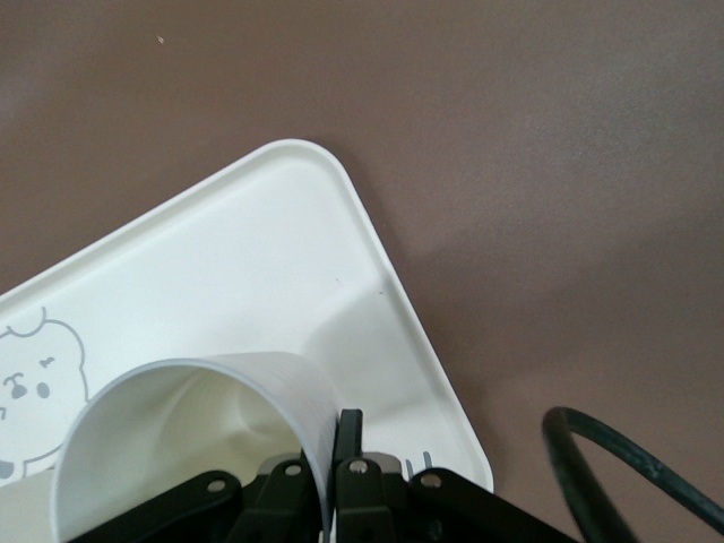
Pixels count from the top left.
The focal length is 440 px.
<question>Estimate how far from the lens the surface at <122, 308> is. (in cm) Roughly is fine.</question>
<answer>The surface at <122, 308> sits about 25 centimetres away.</answer>
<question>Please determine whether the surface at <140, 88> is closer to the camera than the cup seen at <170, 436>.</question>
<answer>No</answer>
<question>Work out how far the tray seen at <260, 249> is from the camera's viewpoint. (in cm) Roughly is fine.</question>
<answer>Roughly 24 centimetres.</answer>
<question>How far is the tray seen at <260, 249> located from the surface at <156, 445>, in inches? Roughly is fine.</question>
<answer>Straight line: 4 inches.</answer>
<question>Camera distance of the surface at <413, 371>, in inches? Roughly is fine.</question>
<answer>Roughly 9 inches.</answer>
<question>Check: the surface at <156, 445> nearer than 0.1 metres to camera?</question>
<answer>No</answer>
